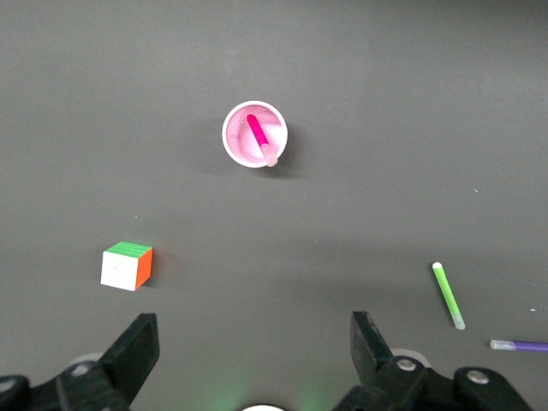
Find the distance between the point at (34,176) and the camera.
59.3 cm.
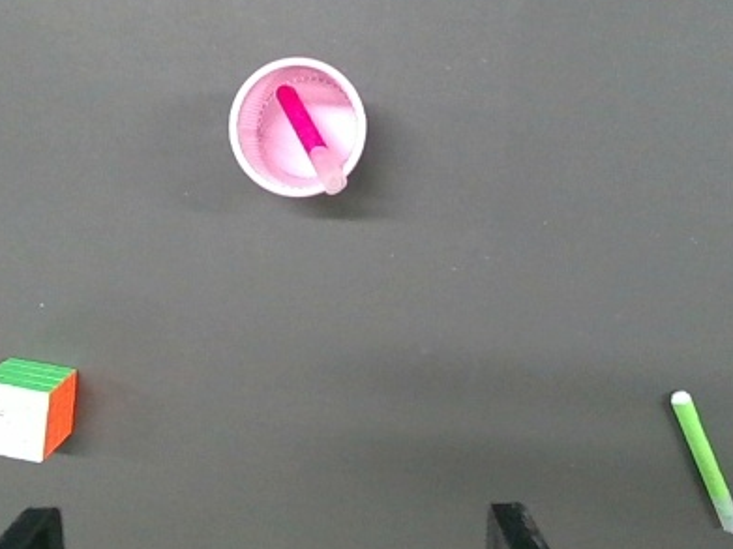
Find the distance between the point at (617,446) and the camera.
61.9 cm.
